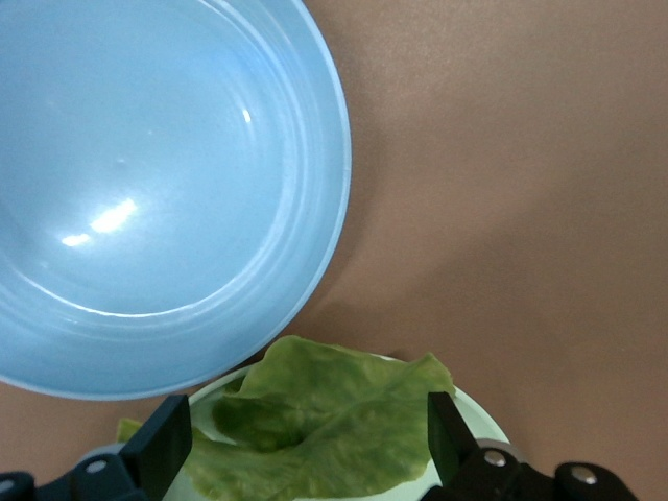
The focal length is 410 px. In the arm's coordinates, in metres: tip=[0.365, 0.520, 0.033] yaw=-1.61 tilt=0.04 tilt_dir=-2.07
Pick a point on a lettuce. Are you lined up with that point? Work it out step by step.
Lettuce: pixel (323, 418)
Spot straight below the gripper: (310, 391)
Gap right in the image ≈ 0.006 m
Gap up in the image ≈ -0.017 m
Image right, in the arm's axes = (cos(yaw), sin(yaw)) = (cos(-1.61), sin(-1.61)) = (-0.039, -0.999)
Image up, in the arm's axes = (-sin(yaw), cos(yaw)) = (0.999, -0.039)
Move = gap right × image right + gap up × image up = 0.006 × (-0.039, -0.999) + (-0.017) × (0.999, -0.039) = (-0.017, -0.005) m
Goal = tip + move = (0.365, 0.520) + (-0.017, -0.005) = (0.348, 0.515) m
Distance to move = √((-0.017)² + (-0.005)²) = 0.018 m
Lined up (within 0.02 m)? 0.018 < 0.02, so yes
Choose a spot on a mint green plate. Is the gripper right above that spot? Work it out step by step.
Mint green plate: pixel (478, 420)
Spot straight below the gripper: (310, 391)
Gap right in the image ≈ 0.076 m
Gap up in the image ≈ -0.019 m
Image right, in the arm's axes = (cos(yaw), sin(yaw)) = (cos(-1.61), sin(-1.61)) = (-0.039, -0.999)
Image up, in the arm's axes = (-sin(yaw), cos(yaw)) = (0.999, -0.039)
Move = gap right × image right + gap up × image up = 0.076 × (-0.039, -0.999) + (-0.019) × (0.999, -0.039) = (-0.022, -0.075) m
Goal = tip + move = (0.365, 0.520) + (-0.022, -0.075) = (0.343, 0.445) m
Distance to move = √((-0.022)² + (-0.075)²) = 0.078 m
Lined up (within 0.02 m)? 0.078 ≥ 0.02, so no
